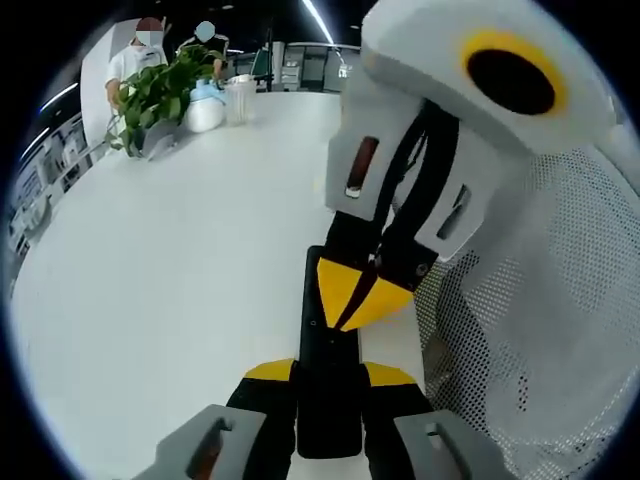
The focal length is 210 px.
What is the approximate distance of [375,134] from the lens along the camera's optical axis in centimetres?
7.0

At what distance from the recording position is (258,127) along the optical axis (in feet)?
1.410

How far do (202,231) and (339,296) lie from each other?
0.568 ft

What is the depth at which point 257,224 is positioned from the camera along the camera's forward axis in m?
0.207

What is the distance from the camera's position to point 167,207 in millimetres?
215

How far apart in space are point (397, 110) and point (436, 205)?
42 millimetres

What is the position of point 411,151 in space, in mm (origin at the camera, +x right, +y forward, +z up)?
(34, 76, 44)

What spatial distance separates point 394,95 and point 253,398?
4.98 inches

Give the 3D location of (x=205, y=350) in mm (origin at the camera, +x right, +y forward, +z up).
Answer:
(-90, 122, -67)

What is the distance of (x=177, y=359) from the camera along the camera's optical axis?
0.112 meters

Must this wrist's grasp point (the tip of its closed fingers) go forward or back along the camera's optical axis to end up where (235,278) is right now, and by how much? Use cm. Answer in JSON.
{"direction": "forward", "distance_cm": 4.0}

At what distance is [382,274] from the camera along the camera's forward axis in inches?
3.76

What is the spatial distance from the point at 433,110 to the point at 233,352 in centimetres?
17.8

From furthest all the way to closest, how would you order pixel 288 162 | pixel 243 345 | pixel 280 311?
pixel 288 162 > pixel 280 311 > pixel 243 345

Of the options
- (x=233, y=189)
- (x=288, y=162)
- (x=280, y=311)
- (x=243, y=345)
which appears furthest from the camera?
(x=288, y=162)

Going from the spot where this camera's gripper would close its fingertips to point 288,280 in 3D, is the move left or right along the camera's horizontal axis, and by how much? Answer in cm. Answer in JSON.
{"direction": "left", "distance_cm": 3.2}

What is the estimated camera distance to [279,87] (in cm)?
372.8

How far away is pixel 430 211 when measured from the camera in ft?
0.261

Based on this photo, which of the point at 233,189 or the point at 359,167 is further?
the point at 233,189

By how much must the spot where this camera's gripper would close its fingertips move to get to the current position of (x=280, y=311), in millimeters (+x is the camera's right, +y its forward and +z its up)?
(-35, 27, 10)

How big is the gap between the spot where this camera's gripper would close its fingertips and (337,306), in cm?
3.0

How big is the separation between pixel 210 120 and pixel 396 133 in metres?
0.562

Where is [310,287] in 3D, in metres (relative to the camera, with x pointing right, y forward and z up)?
(-0.014, 0.149, -0.022)

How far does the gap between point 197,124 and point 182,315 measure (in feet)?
1.696

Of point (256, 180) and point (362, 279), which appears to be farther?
point (256, 180)

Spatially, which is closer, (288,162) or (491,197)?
(491,197)

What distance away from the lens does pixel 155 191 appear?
0.776 feet
